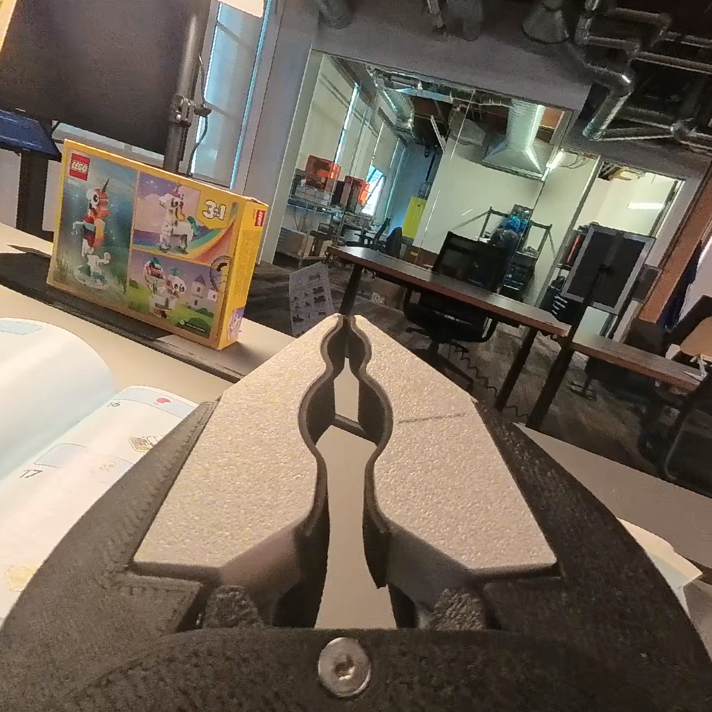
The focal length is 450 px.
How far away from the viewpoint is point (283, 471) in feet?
0.261

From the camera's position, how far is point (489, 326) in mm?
3029

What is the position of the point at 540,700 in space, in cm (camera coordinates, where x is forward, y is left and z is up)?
(4.7, -2.0, -3.7)

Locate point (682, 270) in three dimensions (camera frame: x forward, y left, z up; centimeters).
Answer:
(424.7, -308.1, 79.7)

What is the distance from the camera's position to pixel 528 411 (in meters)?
3.143

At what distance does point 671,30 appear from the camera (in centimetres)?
381.9

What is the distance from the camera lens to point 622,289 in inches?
68.88

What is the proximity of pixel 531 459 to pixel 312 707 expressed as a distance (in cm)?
5.4

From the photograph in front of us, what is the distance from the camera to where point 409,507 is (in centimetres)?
7.3

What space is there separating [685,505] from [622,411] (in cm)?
411.7

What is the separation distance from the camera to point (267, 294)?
160.03 inches

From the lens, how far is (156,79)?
1.460m

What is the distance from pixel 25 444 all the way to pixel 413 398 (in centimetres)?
21.4

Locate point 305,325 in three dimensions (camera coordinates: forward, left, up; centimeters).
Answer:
(250.0, 28.3, 16.5)

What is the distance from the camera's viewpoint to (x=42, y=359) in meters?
0.251
